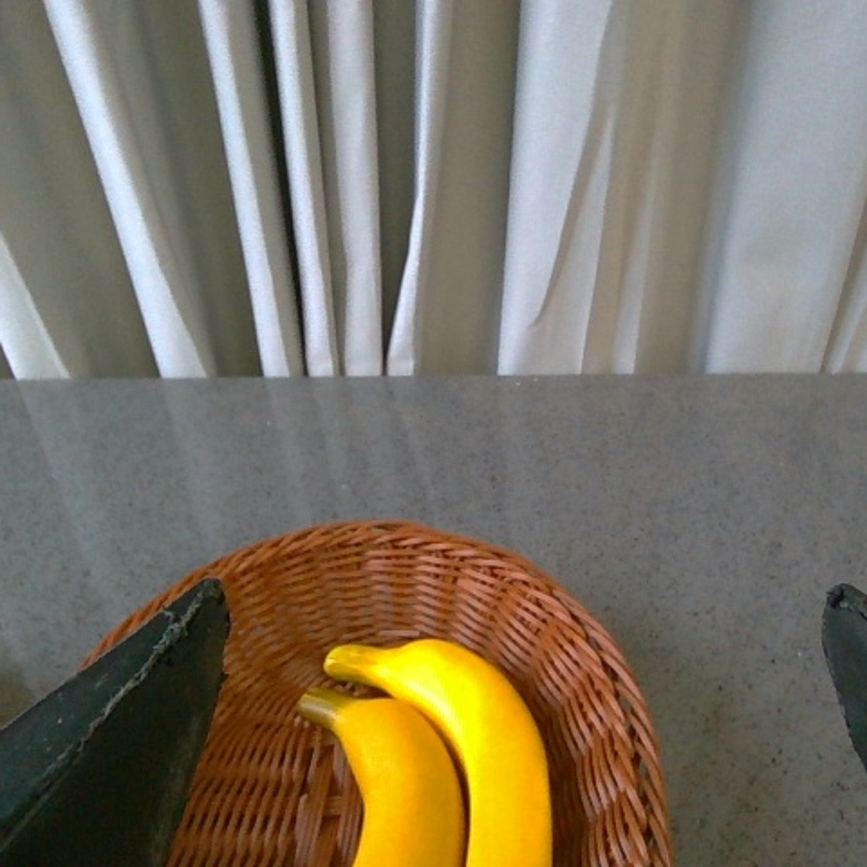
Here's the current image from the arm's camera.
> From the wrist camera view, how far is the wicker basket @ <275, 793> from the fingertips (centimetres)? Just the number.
26.6
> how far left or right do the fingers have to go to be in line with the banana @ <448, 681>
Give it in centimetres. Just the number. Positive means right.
-1.6
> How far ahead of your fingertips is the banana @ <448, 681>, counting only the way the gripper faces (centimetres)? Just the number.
14.3
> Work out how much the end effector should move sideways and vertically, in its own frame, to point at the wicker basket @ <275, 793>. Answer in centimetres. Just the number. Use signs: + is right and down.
-9.2, 22.0
